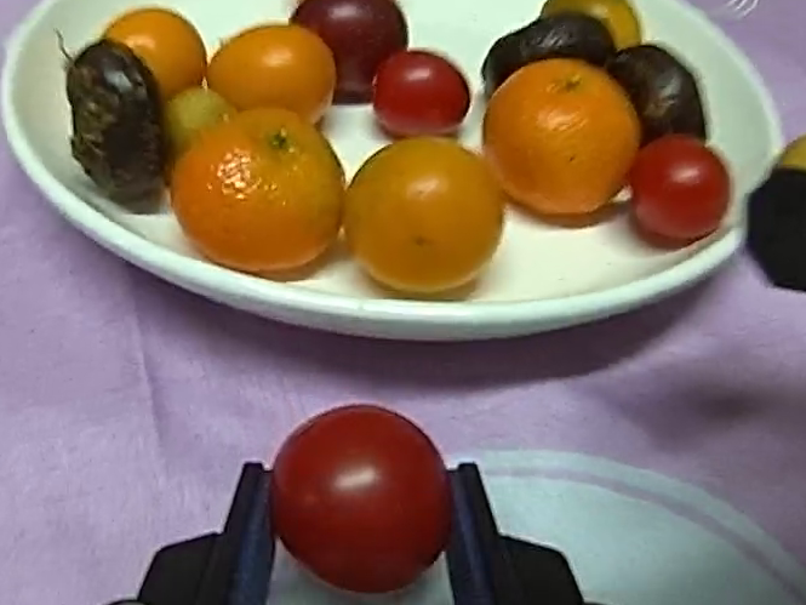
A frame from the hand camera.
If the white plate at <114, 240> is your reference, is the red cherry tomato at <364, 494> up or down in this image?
down
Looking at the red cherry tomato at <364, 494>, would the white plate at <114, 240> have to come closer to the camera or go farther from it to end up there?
closer
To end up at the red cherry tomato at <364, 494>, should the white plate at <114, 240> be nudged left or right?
right
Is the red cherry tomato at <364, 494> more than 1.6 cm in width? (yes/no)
yes
